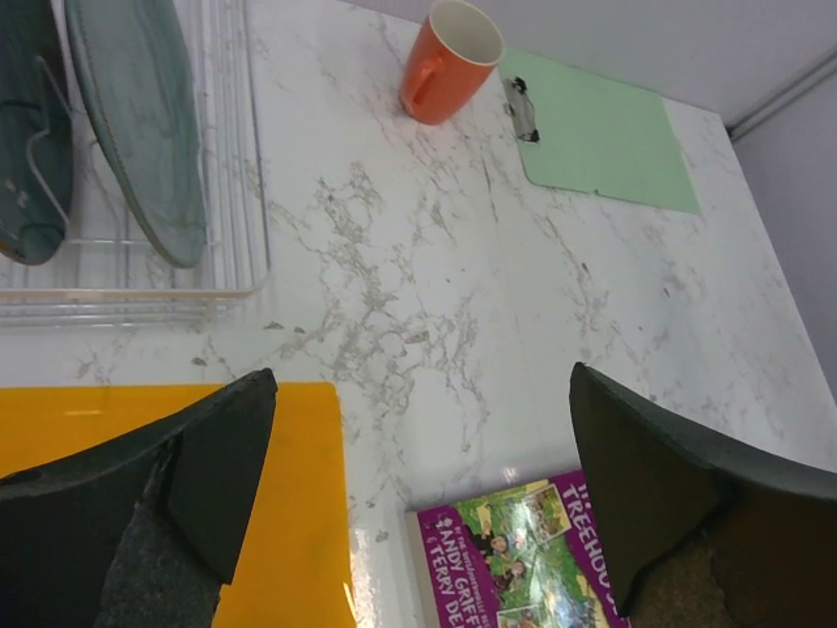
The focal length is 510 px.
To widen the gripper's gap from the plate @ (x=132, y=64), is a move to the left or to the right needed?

right

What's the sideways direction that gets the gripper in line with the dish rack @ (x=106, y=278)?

left

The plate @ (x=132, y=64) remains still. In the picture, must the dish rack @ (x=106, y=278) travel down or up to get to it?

up

